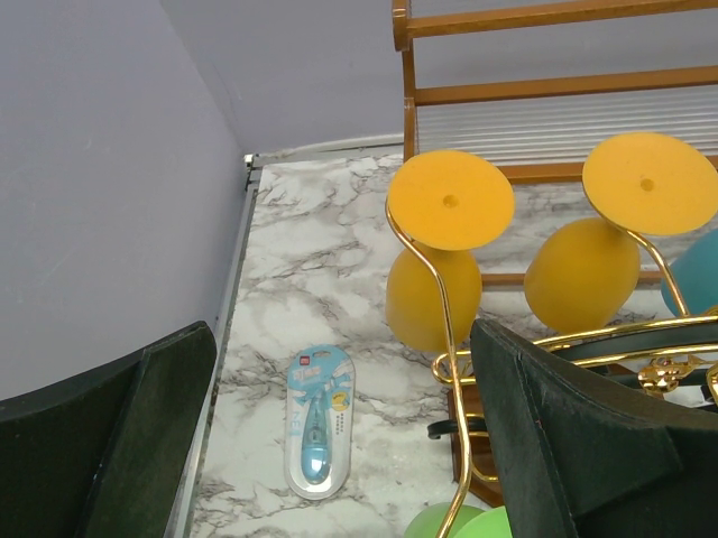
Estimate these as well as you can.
(1) Estimate depth: the point at 33,82. Use inches. A rough figure will do. Say it as you would aloud.
Solution: fourteen inches
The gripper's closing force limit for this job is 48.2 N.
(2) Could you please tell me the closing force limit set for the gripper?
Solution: The gripper's closing force limit is 48.2 N.
(3) Tell me how far it is between the point at 168,494 and the point at 644,326. Use inches. A rough figure will do. Say it as you would aloud.
Solution: eight inches
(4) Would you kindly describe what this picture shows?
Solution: Two dark gripper fingers are over a white marbled surface with a small packaged item on it, beside a gold wire rack holding yellow, green and blue cups, with a wooden rack behind.
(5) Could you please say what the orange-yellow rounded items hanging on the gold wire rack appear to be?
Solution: They appear to be upside-down cups.
(6) quick q: the blue blister pack at pixel 320,420 farther from cam than the point at 497,128? Write 1 for yes and 0 for no.
Solution: 0
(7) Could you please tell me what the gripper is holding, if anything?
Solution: Nothing; it looks empty.
